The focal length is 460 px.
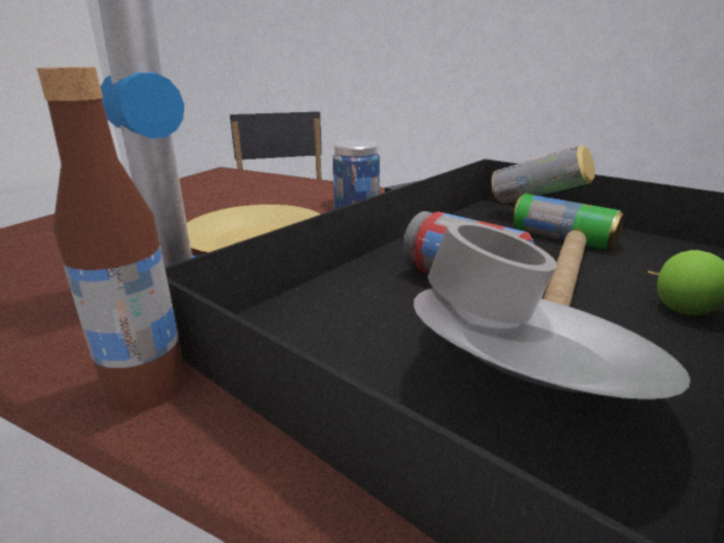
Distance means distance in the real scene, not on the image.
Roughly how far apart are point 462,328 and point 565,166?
1.241ft

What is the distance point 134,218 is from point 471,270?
0.239 metres

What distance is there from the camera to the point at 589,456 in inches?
11.71

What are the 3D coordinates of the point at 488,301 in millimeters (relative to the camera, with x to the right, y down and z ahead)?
(97, 23, 354)

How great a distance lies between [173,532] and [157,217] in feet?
3.464

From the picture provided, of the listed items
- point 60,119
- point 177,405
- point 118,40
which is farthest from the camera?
point 118,40

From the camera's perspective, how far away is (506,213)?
2.473 ft

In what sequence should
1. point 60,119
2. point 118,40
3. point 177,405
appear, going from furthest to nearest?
point 118,40 → point 177,405 → point 60,119

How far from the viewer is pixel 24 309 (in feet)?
1.566

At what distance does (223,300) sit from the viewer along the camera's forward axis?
1.455ft

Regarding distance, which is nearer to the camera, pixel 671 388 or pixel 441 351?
pixel 671 388

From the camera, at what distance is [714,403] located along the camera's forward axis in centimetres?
34.3

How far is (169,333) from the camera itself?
0.339 meters

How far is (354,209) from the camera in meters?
0.558

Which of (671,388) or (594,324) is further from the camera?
(594,324)

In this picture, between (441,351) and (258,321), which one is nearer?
(441,351)

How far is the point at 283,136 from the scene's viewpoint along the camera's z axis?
220.2cm

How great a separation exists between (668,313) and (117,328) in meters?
0.493

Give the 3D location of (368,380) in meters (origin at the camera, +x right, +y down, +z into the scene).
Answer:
(0.005, 0.087, 0.367)

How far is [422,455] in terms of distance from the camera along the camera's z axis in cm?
23.3

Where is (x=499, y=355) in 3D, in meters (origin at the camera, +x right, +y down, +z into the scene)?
(0.094, 0.058, 0.316)

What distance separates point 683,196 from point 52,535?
1.534m

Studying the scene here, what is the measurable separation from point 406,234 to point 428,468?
0.319m
